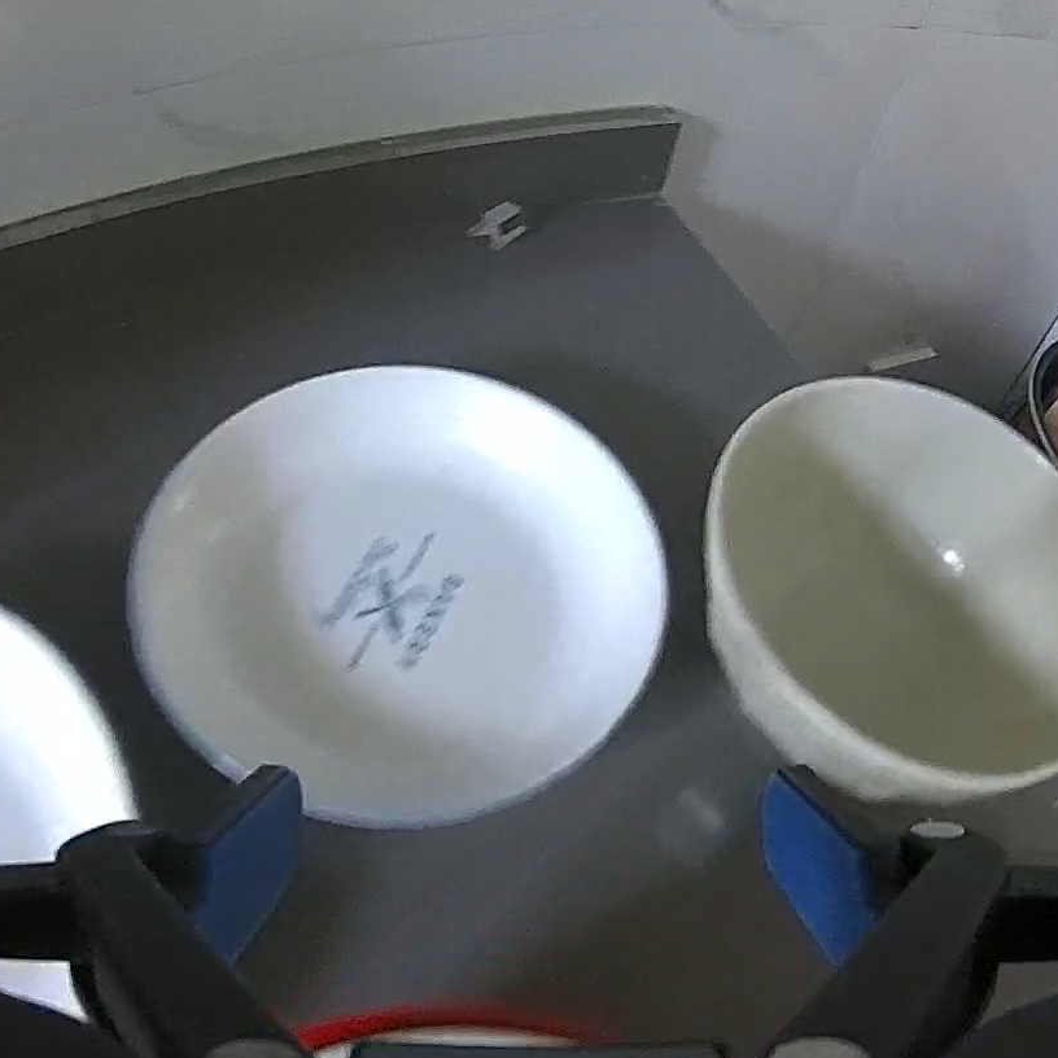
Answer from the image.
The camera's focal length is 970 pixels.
Toward the deep white bowl at column 918, row 603: must the white plate at column 399, row 585 shift left or right in the frame?

Right

Looking at this image, is the white plate at column 399, row 585 narrow enough for a gripper whose fingers open to 81 millimeters?

No

